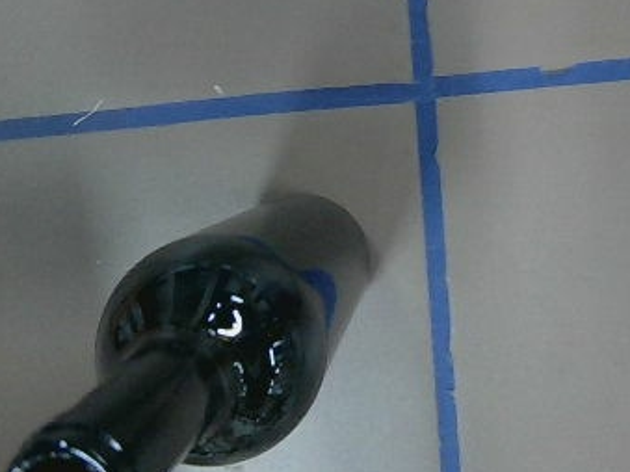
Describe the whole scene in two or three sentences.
A dark, glossy bottle stands on a greyish-brown surface, with its neck pointing toward the bottom left corner of the view and bright reflections on its shoulder. Two strips of blue tape cross in the upper right part of the picture, one running roughly across and the other roughly up and down. The rest of the surface is mostly bare, with soft shadows and a few small pale scraps near the tape.
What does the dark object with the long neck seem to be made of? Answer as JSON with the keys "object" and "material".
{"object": "bottle", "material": "glass"}
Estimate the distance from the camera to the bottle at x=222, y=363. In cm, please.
22.6 cm.
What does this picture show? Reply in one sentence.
A dark, shiny bottle is seen from above, standing on a plain greyish surface marked with crossing strips of blue tape.
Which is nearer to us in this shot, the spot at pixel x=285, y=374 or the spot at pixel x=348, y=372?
The spot at pixel x=285, y=374.
